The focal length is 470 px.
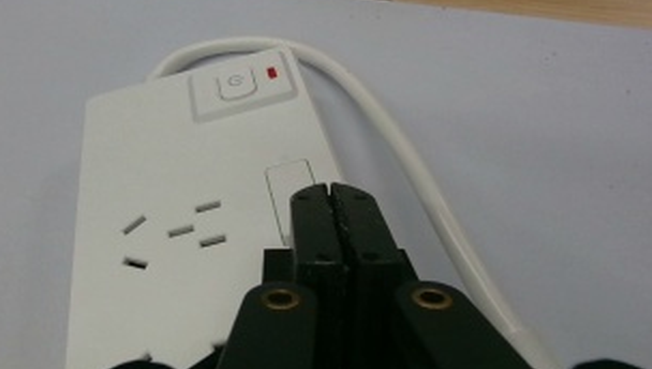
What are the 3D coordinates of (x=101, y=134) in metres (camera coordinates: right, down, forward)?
(-0.082, -0.018, 0.164)

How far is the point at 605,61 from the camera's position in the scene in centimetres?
19.9

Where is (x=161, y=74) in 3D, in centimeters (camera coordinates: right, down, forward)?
(-7.5, -5.0, 20.8)

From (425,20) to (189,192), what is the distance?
0.146 m

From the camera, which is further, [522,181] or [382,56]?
[382,56]

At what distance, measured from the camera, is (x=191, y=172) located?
0.149 meters

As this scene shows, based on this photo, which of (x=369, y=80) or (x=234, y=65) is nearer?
(x=234, y=65)

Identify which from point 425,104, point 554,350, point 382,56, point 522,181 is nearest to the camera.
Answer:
point 554,350

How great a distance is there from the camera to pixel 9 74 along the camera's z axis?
0.236 m

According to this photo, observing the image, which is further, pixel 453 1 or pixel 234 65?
pixel 453 1

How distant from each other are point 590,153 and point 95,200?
170mm

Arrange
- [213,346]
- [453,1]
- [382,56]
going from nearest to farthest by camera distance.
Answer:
[213,346]
[382,56]
[453,1]

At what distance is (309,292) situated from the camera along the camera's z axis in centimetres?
7.3

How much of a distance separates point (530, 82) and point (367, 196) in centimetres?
12.6

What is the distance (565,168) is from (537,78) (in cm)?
4.7

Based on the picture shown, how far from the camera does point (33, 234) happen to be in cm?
16.9

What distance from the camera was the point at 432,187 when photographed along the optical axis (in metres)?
0.138

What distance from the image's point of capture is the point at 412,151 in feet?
0.491

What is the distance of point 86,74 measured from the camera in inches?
8.97

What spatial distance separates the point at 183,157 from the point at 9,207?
0.285 feet

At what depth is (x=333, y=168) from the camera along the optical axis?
0.145 meters

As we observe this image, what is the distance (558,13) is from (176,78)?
20.2cm

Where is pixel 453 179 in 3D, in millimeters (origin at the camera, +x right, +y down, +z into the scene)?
(45, -2, 169)
